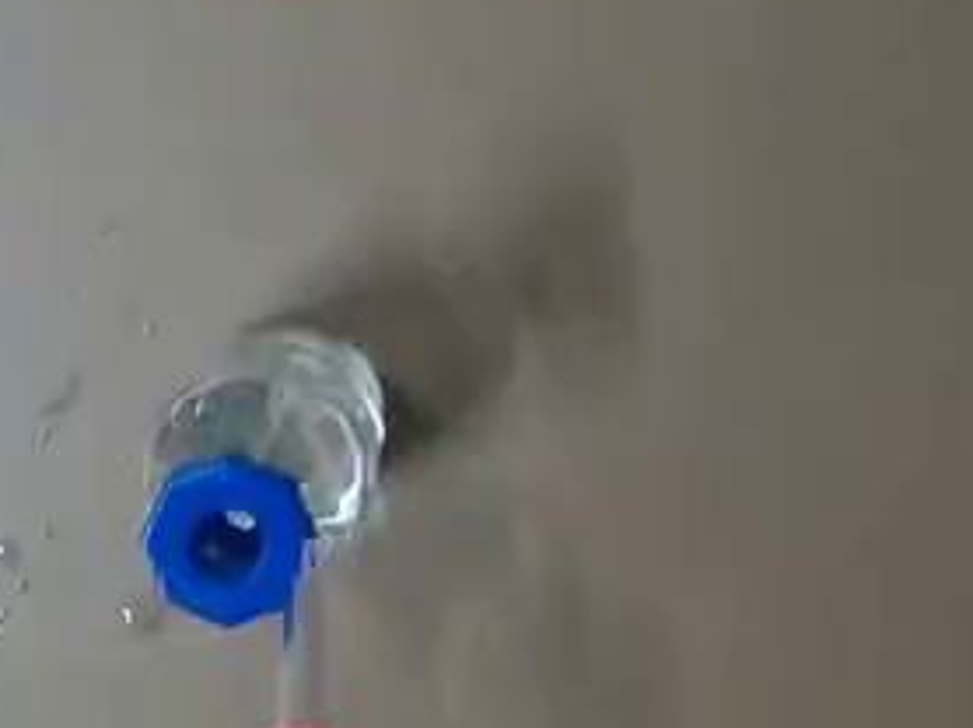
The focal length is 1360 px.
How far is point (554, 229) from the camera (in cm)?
37.0
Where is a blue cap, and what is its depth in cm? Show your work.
Location: (232, 530)
Endpoints: (151, 505), (302, 572)
Size in the image = sqrt((302 - 151)^2 + (572 - 505)^2) = 165 px
Physical size: about 3.4 cm
Distance from the camera = focal length * physical size / size in the image = 1360 * 3.4 / 165 = 28.0 cm
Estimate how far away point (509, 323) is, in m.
0.377
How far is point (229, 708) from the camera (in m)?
0.409
